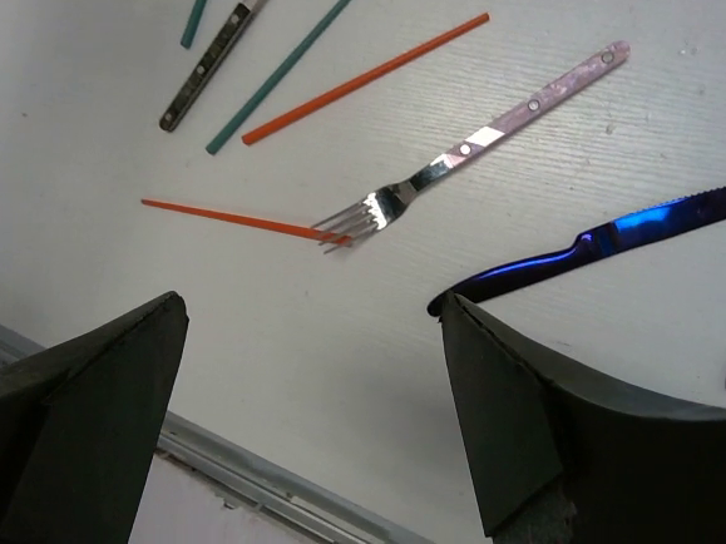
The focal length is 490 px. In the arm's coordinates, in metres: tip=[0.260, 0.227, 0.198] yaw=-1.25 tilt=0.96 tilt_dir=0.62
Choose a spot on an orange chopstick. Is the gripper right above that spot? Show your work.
Orange chopstick: pixel (413, 54)
Going straight down, the gripper lands at: (434, 279)
Gap right in the image ~ -0.013 m
Gap up in the image ~ 0.147 m
Image right, in the arm's axes = (cos(yaw), sin(yaw)) = (cos(-1.25), sin(-1.25)) = (0.315, -0.949)
Image up, in the arm's axes = (-sin(yaw), cos(yaw)) = (0.949, 0.315)
Move = gap right * image right + gap up * image up = -0.013 * (0.315, -0.949) + 0.147 * (0.949, 0.315) = (0.135, 0.059) m
New position = tip + move = (0.260, 0.227) + (0.135, 0.059) = (0.395, 0.286) m
Length of the move = sqrt(0.135**2 + 0.059**2) = 0.147 m
Lined up (within 0.02 m)? 0.147 >= 0.02, so no
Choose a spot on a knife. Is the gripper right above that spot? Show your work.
Knife: pixel (657, 223)
Going straight down, the gripper lands at: (434, 279)
Gap right in the image ~ 0.126 m
Gap up in the image ~ 0.035 m
Image right, in the arm's axes = (cos(yaw), sin(yaw)) = (cos(-1.25), sin(-1.25)) = (0.315, -0.949)
Image up, in the arm's axes = (-sin(yaw), cos(yaw)) = (0.949, 0.315)
Move = gap right * image right + gap up * image up = 0.126 * (0.315, -0.949) + 0.035 * (0.949, 0.315) = (0.073, -0.109) m
New position = tip + move = (0.260, 0.227) + (0.073, -0.109) = (0.333, 0.118) m
Length of the move = sqrt(0.073**2 + (-0.109)**2) = 0.131 m
Lined up (within 0.02 m)? 0.131 >= 0.02, so no
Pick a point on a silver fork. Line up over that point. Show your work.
Silver fork: pixel (371, 214)
Going straight down, the gripper lands at: (434, 279)
Gap right in the image ~ -0.043 m
Gap up in the image ~ 0.043 m
Image right, in the arm's axes = (cos(yaw), sin(yaw)) = (cos(-1.25), sin(-1.25)) = (0.315, -0.949)
Image up, in the arm's axes = (-sin(yaw), cos(yaw)) = (0.949, 0.315)
Move = gap right * image right + gap up * image up = -0.043 * (0.315, -0.949) + 0.043 * (0.949, 0.315) = (0.027, 0.054) m
New position = tip + move = (0.260, 0.227) + (0.027, 0.054) = (0.287, 0.281) m
Length of the move = sqrt(0.027**2 + 0.054**2) = 0.060 m
Lined up before the move (within 0.02 m)? 0.060 >= 0.02, so no
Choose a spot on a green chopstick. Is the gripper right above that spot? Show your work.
Green chopstick: pixel (276, 77)
Going straight down, the gripper lands at: (434, 279)
Gap right in the image ~ -0.114 m
Gap up in the image ~ 0.144 m
Image right, in the arm's axes = (cos(yaw), sin(yaw)) = (cos(-1.25), sin(-1.25)) = (0.315, -0.949)
Image up, in the arm's axes = (-sin(yaw), cos(yaw)) = (0.949, 0.315)
Move = gap right * image right + gap up * image up = -0.114 * (0.315, -0.949) + 0.144 * (0.949, 0.315) = (0.101, 0.154) m
New position = tip + move = (0.260, 0.227) + (0.101, 0.154) = (0.361, 0.381) m
Length of the move = sqrt(0.101**2 + 0.154**2) = 0.184 m
Lined up (within 0.02 m)? 0.184 >= 0.02, so no
